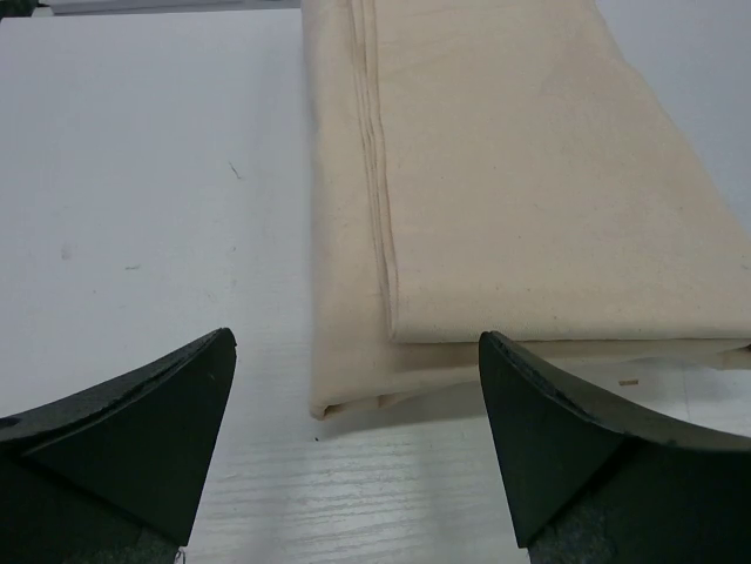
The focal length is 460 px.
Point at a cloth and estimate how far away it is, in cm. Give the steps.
Pixel: (509, 185)
Edge pixels: (314, 209), (721, 200)
Size in pixels = √((721 - 314)² + (209 - 200)²) = 407 px
Physical size ≈ 18.8 cm
Distance from the camera = focal length × physical size / size in pixels = 460 × 18.8 / 407 = 21.2 cm
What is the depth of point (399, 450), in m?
0.21
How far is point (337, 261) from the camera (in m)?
0.20
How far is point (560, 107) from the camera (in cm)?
23.8
